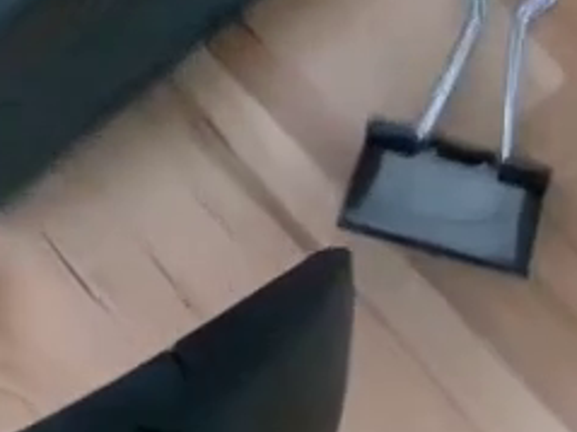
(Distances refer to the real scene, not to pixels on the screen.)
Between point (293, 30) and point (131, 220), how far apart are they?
0.046 m

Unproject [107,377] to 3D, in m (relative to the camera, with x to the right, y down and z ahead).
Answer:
(-0.032, 0.029, 0.158)

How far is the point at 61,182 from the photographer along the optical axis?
0.514ft

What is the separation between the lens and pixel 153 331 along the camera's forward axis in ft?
0.509

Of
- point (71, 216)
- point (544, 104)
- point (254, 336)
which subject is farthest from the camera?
point (71, 216)

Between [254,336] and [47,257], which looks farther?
[47,257]

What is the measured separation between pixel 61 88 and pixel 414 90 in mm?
58

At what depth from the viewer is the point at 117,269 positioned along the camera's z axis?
0.156 m

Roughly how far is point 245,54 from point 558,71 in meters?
0.058

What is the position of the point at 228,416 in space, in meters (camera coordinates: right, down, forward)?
(-0.004, 0.016, 0.067)

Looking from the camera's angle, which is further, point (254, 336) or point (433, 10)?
point (433, 10)

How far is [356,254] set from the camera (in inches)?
5.71

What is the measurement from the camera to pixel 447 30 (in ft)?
0.452

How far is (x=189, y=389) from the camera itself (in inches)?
2.76

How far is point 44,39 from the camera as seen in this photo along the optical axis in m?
0.106

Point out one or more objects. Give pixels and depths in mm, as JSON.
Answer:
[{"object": "black binder clip", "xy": [452, 184], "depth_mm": 136}]

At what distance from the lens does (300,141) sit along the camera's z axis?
146mm
